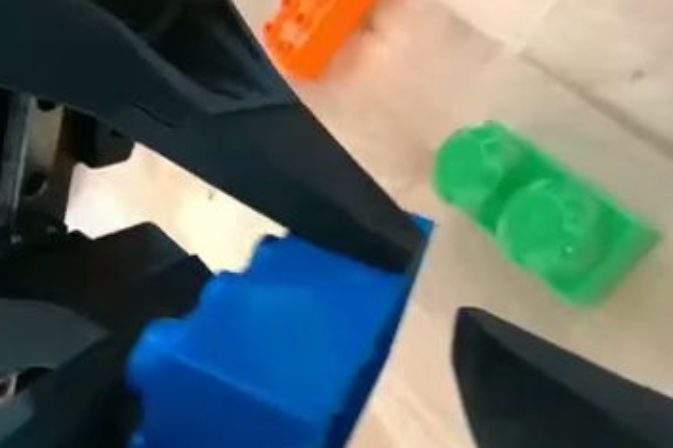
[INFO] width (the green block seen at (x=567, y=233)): 3.1 cm.
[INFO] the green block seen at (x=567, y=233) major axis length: 6.5 cm.
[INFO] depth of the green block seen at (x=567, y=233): 16.8 cm.
